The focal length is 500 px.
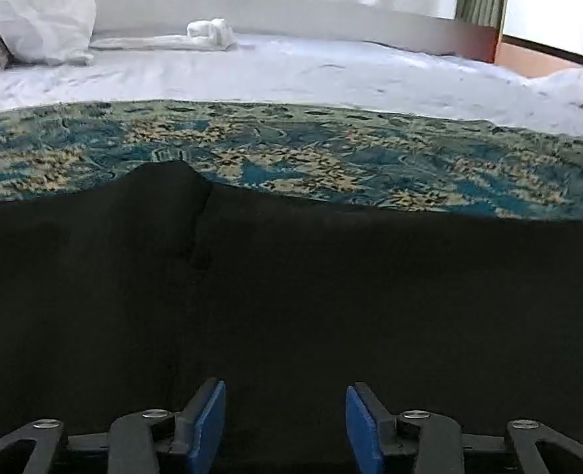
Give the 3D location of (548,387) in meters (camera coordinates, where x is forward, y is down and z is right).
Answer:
(0.202, 0.068, 0.120)

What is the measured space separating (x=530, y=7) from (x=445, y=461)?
1.823m

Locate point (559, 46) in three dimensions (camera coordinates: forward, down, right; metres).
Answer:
(1.357, -0.629, 0.861)

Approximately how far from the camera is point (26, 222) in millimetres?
263

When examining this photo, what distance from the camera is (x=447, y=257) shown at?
0.292m

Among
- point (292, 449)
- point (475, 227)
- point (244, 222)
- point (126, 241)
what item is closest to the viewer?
point (292, 449)

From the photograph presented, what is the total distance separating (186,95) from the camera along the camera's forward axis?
680mm

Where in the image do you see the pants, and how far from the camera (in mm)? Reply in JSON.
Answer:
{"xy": [292, 306], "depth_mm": 237}

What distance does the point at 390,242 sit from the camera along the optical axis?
292 mm

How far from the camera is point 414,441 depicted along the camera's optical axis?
3.65 inches

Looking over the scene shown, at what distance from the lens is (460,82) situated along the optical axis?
3.529 ft

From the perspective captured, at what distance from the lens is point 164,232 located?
10.66 inches

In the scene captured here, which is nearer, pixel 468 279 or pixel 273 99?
pixel 468 279

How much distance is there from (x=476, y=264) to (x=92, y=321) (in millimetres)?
221

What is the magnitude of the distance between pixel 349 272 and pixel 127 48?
1134 millimetres

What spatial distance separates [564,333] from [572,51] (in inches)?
56.67

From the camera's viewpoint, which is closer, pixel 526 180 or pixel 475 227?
pixel 475 227

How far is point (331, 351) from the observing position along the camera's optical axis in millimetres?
213
